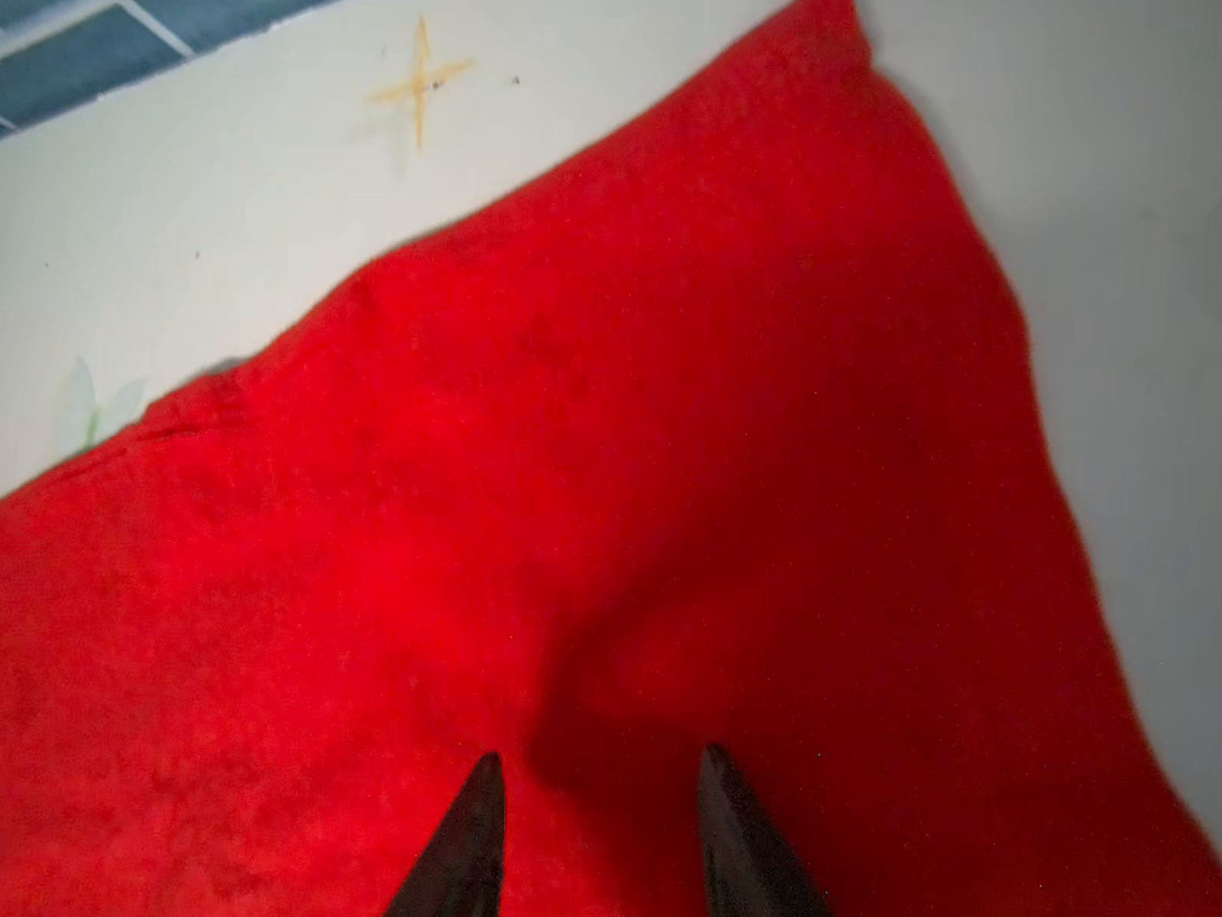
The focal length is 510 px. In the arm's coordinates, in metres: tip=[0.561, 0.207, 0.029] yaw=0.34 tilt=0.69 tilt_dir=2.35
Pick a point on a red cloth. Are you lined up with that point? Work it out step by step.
Red cloth: pixel (625, 491)
Where the gripper would land if lowered vertically: (600, 752)
Gap right in the image ~ 0.005 m
Gap up in the image ~ 0.048 m
Image right, in the arm's axes = (cos(yaw), sin(yaw)) = (cos(0.34), sin(0.34)) = (0.943, 0.333)
Image up, in the arm's axes = (-sin(yaw), cos(yaw)) = (-0.333, 0.943)
Move = gap right * image right + gap up * image up = 0.005 * (0.943, 0.333) + 0.048 * (-0.333, 0.943) = (-0.011, 0.047) m
Target = tip + move = (0.561, 0.207) + (-0.011, 0.047) = (0.550, 0.254) m
Length of the move = sqrt((-0.011)**2 + 0.047**2) = 0.048 m
Lined up (within 0.02 m)? 0.048 >= 0.02, so no
